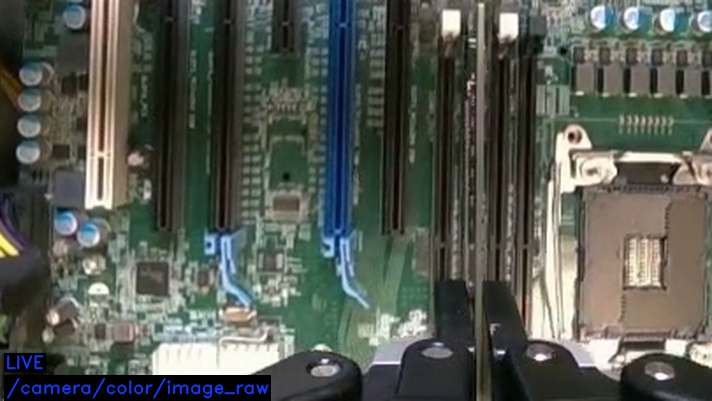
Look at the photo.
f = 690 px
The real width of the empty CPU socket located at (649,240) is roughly 0.05 m.
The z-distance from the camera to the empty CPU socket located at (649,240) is 0.26 m.
